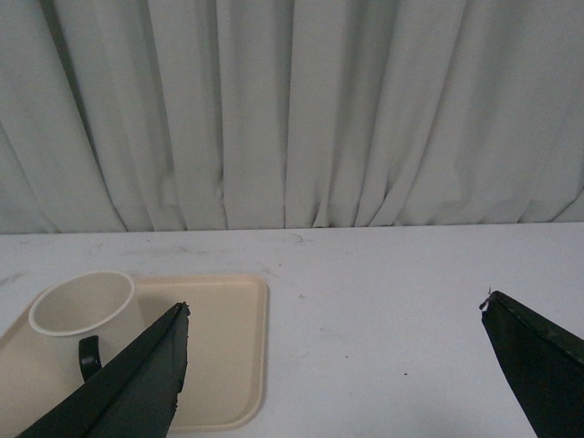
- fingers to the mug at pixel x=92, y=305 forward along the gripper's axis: 0.231 metres
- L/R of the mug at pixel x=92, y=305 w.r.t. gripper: left
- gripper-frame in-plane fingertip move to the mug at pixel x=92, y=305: 0.236 metres left; 0.216 metres down
